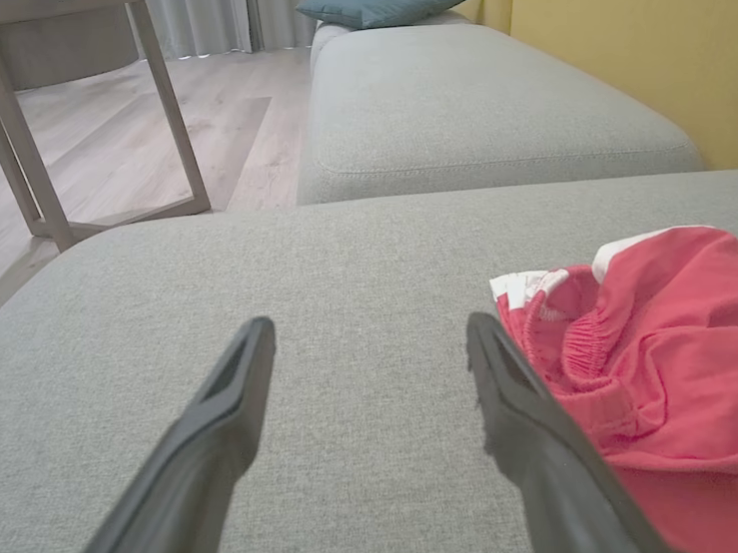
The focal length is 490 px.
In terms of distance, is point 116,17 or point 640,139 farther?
point 116,17

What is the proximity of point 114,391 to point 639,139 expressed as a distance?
69.0cm

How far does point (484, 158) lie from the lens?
64.3 centimetres

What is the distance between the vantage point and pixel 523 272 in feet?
1.100

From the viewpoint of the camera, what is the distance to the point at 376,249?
38.2 cm

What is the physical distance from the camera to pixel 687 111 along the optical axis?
737mm

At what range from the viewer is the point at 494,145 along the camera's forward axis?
0.653 m

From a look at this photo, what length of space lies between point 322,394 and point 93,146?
2.045 metres

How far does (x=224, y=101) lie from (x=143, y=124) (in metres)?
0.412

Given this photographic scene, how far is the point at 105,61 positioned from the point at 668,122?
0.987m

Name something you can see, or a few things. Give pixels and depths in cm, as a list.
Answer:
- garment (719, 397): 18.8 cm

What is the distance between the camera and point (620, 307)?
0.750ft

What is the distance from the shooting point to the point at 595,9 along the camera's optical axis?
0.995 meters

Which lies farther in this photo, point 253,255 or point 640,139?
point 640,139

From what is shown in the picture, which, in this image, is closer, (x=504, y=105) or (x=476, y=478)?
(x=476, y=478)

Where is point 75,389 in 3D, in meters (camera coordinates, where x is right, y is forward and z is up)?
(-0.175, 0.285, -0.067)

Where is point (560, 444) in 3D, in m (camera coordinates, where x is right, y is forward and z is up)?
(0.028, 0.071, -0.025)

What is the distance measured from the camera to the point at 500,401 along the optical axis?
0.266 feet
